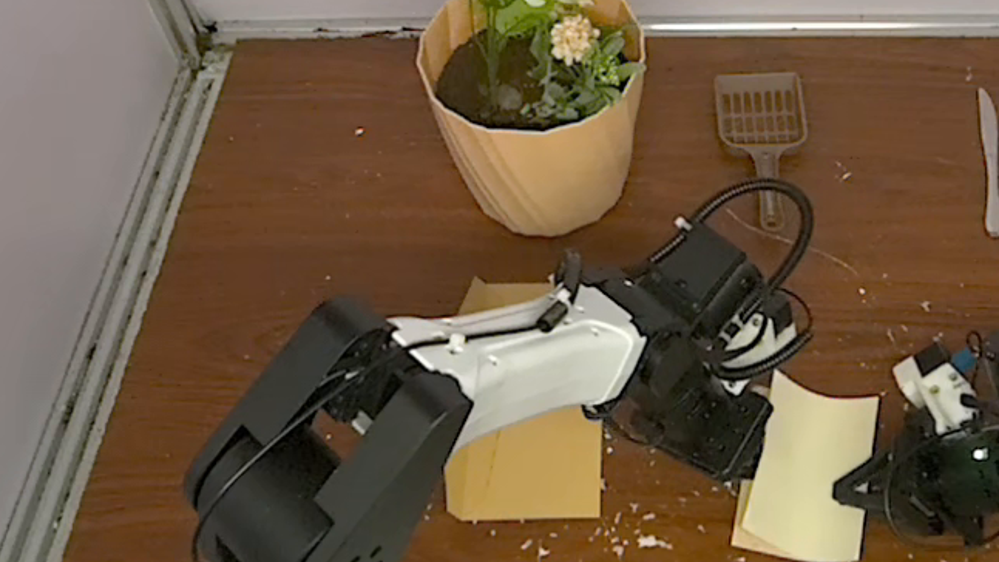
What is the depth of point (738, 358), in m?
0.806
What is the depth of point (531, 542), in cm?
87.9
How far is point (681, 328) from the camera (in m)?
0.709
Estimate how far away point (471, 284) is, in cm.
101.4
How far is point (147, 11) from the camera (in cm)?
121.2
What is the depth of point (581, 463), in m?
0.919
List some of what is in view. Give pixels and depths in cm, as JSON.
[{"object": "beige ribbed flower pot", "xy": [553, 179], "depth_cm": 96.6}]
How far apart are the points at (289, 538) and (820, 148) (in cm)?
73.5
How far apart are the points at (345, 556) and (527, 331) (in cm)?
15.6
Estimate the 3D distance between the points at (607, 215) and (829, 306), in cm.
22.6
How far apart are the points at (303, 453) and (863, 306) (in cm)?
60.3
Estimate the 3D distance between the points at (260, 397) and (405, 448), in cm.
8.3
